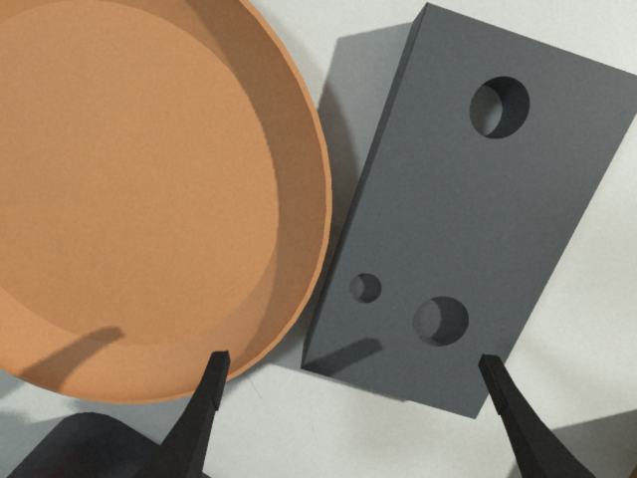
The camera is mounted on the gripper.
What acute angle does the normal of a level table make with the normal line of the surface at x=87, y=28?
0 degrees
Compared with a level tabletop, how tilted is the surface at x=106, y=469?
90 degrees
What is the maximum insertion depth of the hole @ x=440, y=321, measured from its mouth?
0.006 m
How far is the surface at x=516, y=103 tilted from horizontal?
90 degrees
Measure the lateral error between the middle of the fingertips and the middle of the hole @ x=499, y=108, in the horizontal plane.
0.081 m
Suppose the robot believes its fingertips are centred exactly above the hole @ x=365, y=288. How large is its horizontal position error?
0.013 m
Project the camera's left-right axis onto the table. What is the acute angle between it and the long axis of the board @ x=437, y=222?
73 degrees
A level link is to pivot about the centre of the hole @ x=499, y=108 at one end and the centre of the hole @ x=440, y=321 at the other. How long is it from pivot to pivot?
0.070 m
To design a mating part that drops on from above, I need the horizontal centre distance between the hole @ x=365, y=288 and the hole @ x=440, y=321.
0.029 m
